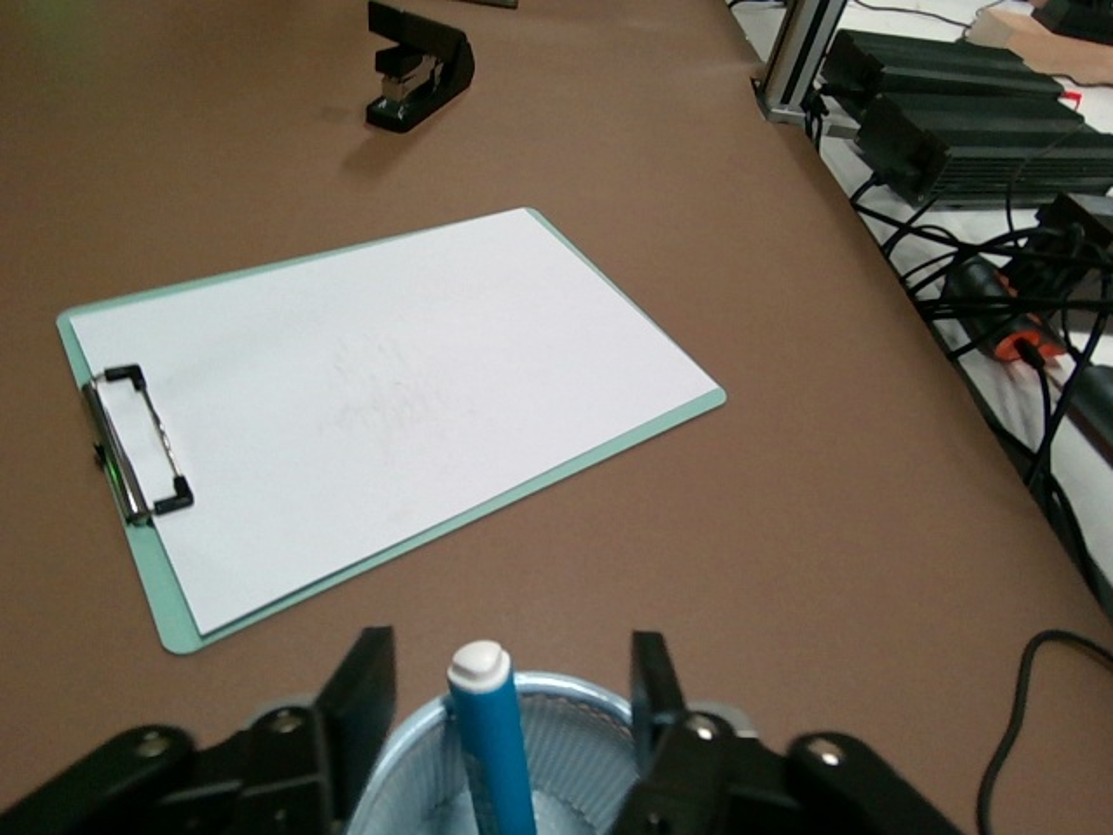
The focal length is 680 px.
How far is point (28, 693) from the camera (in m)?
0.240
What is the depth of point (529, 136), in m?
0.588
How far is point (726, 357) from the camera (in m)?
0.430
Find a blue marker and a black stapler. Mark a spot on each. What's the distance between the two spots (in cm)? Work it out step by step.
Blue marker: at (480, 674), depth: about 15.3 cm
Black stapler: at (426, 70), depth: about 57.4 cm
Difference across the image: about 37.1 cm
Depth difference = 57.4 - 15.3 = 42.1 cm
Total distance = sqrt(difference across the image^2 + depth difference^2) = sqrt(37.1^2 + 42.1^2) = 56.1 cm
